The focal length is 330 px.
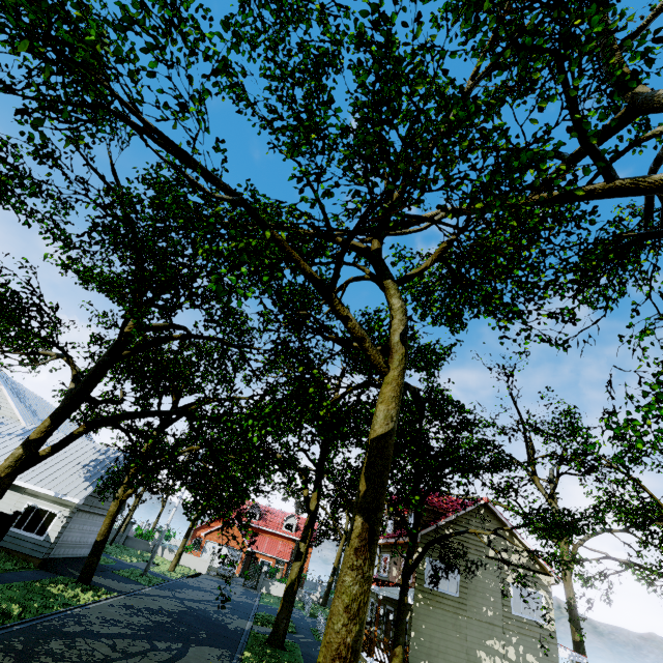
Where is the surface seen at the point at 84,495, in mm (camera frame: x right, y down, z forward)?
(-14173, 9419, 19016)

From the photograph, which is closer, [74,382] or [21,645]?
[21,645]

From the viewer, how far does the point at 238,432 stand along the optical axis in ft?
36.5

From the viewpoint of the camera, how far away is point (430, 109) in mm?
6379

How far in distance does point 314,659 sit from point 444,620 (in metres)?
7.09

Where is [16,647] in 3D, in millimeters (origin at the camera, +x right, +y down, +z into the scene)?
(-8601, 8629, 9039)

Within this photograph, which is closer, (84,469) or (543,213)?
(543,213)

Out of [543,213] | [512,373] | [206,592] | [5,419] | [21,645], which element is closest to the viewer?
[21,645]

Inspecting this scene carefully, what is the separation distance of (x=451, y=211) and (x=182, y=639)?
18.8 m

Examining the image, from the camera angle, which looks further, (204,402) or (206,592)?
(206,592)

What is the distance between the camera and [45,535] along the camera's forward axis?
18.0 meters

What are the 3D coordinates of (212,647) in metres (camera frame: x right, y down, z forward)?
(-4.96, 13.23, 13.86)

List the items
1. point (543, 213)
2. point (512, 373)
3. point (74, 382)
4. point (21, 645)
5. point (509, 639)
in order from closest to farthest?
1. point (21, 645)
2. point (74, 382)
3. point (543, 213)
4. point (509, 639)
5. point (512, 373)

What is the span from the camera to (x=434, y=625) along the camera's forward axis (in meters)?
17.6

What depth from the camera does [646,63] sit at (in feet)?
17.3

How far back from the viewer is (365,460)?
730 centimetres

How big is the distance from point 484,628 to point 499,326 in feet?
57.8

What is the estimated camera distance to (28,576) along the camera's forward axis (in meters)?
15.3

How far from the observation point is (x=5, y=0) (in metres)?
5.69

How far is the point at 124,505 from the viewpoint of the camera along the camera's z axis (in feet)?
79.3

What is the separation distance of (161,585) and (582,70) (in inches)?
1350

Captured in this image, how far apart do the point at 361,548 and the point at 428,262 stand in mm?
8342

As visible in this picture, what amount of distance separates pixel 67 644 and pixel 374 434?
1190 centimetres
